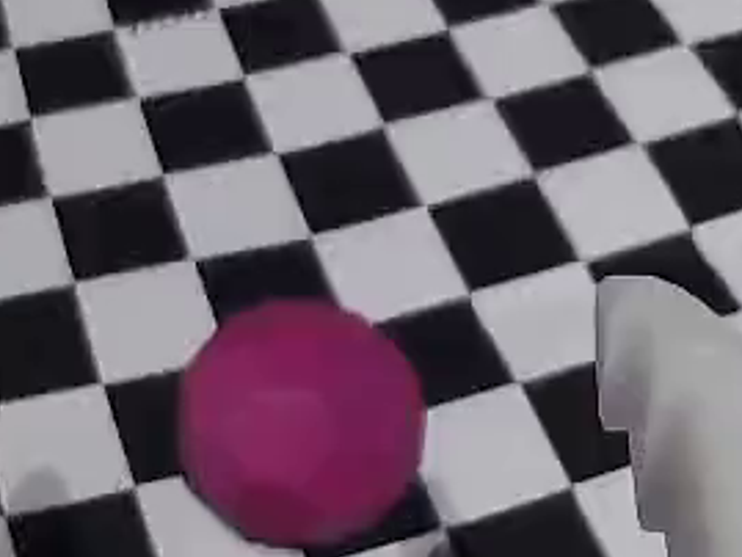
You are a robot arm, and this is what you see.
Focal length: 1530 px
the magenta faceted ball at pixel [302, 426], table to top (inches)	1
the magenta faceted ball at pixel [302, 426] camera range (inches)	7
